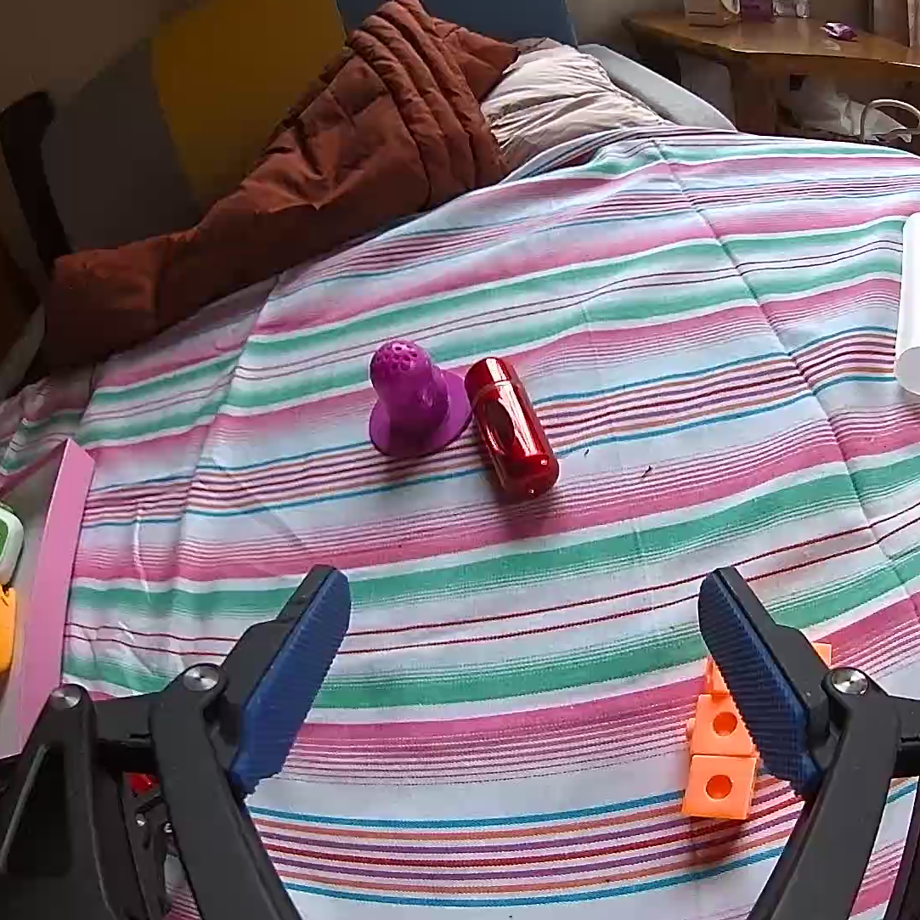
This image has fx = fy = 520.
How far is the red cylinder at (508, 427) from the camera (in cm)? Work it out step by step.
Physical span: about 2.6 cm
Edges: (481, 440), (536, 415)
Span in the image = sqrt((536 - 481)^2 + (440 - 415)^2) = 60 px
Depth = focal length * physical span / span in the image = 520 * 2.6 / 60 = 22.5 cm
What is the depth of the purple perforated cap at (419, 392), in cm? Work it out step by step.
Physical span: about 5.3 cm
Edges: (418, 455), (420, 347)
Span in the image = sqrt((420 - 418)^2 + (455 - 347)^2) = 108 px
Depth = focal length * physical span / span in the image = 520 * 5.3 / 108 = 25.5 cm
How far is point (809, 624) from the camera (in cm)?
15.8
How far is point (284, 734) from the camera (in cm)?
7.2
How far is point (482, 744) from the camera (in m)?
0.158
